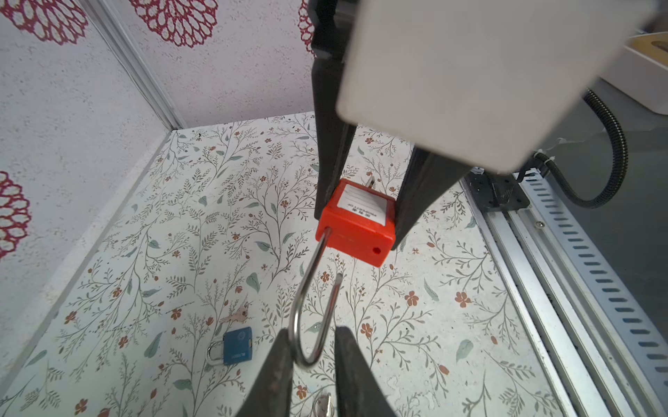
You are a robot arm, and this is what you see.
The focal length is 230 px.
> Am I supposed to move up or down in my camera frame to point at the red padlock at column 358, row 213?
up
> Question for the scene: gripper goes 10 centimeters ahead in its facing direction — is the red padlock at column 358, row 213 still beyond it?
No.
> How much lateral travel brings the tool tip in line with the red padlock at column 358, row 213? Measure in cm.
right 2.5
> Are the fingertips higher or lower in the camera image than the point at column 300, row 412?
Higher.
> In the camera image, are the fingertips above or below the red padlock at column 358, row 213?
Below.
